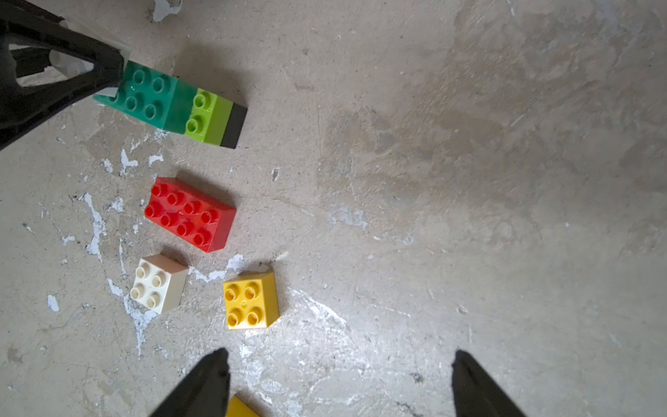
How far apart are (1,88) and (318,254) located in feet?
0.61

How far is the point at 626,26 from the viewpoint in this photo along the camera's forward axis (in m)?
0.18

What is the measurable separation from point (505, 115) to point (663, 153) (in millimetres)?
83

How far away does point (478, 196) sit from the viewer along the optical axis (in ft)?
0.68

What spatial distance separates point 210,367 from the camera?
8.9 cm

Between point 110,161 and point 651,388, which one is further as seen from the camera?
point 110,161

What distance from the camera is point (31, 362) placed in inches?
12.95

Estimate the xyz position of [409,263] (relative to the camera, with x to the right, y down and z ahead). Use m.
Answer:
(0.051, 0.033, 0.222)

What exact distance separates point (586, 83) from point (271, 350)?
0.26 metres

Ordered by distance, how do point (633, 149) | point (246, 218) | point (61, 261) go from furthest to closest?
point (61, 261)
point (246, 218)
point (633, 149)

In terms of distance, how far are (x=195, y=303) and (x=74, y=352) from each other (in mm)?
143

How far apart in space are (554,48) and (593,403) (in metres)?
0.19

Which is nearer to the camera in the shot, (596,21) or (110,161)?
(596,21)

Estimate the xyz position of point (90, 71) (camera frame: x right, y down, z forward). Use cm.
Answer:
(-13.7, -7.2, 18.1)

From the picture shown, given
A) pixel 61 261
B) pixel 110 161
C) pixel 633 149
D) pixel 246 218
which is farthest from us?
pixel 61 261

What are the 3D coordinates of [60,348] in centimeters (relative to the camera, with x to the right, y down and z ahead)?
(-25.6, 12.1, 31.7)

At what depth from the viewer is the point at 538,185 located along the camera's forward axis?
0.650 ft

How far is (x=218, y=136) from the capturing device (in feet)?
0.75

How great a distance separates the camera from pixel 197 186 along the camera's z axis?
26.7 centimetres

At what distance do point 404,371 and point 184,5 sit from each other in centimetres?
31.1

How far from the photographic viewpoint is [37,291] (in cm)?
32.3

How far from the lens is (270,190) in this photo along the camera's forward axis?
0.815 ft

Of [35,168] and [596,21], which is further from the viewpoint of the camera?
[35,168]
